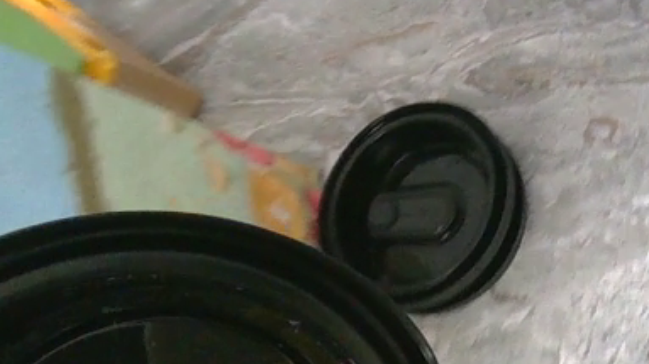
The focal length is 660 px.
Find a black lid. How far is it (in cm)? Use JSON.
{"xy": [422, 212], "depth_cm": 28.5}
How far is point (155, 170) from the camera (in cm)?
23.0
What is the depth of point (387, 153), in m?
0.290
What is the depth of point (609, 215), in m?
0.271
